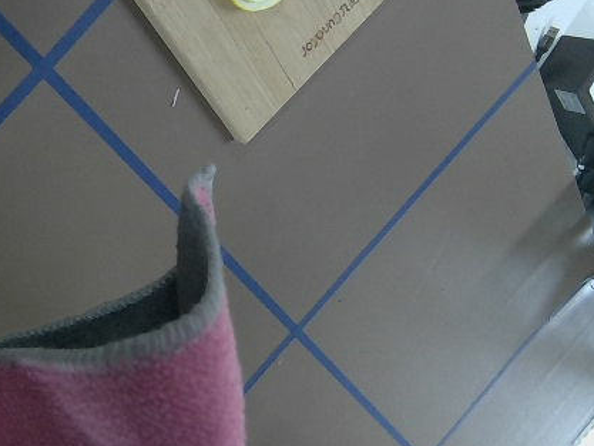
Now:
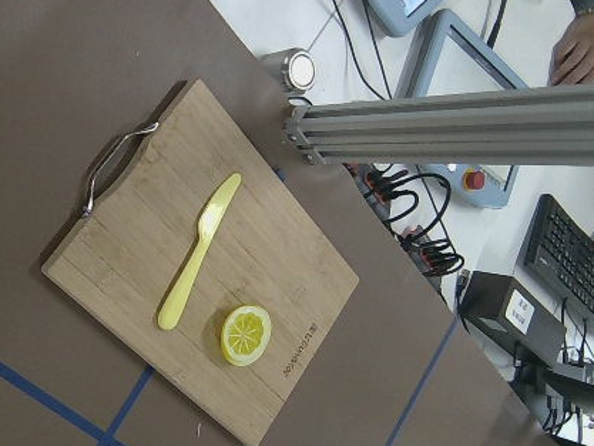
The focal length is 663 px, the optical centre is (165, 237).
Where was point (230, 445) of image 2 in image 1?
[214, 132]
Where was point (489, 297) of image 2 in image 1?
[573, 69]
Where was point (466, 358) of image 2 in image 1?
[533, 119]
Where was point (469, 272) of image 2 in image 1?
[556, 35]
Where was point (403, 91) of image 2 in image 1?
out of view
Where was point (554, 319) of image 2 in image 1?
out of view
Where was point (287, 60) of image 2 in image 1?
out of view
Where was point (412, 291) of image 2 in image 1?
[491, 1]
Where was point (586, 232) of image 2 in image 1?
out of view
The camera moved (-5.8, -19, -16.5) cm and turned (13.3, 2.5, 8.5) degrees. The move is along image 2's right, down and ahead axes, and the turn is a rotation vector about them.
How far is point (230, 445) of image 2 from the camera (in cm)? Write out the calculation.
In image 1: (214, 132)
Lens distortion: small
Without the rotation = (214, 132) rotated by (-13.3, -2.5, -8.5) degrees = (180, 283)
Disparity in y = 283 - 445 = -162 px
Pixels from centre = 283 - 237 = 46 px
Depth = (focal length × move down - pixels from centre × move ahead) / disparity = (663 × (-19) - 46 × (-16.5)) / (-162) = (-12597 - (-759)) / (-162) = -11838 / (-162) = 73.1 cm
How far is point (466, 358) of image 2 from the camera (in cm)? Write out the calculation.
In image 1: (533, 119)
Lens distortion: small
Without the rotation = (533, 119) rotated by (-13.3, -2.5, -8.5) degrees = (479, 226)
Disparity in y = 226 - 358 = -132 px
Pixels from centre = 226 - 237 = -11 px
Depth = (focal length × move down - pixels from centre × move ahead) / disparity = (663 × (-19) - (-11) × (-16.5)) / (-132) = (-12597 - 181.5) / (-132) = -12778.5 / (-132) = 96.8 cm
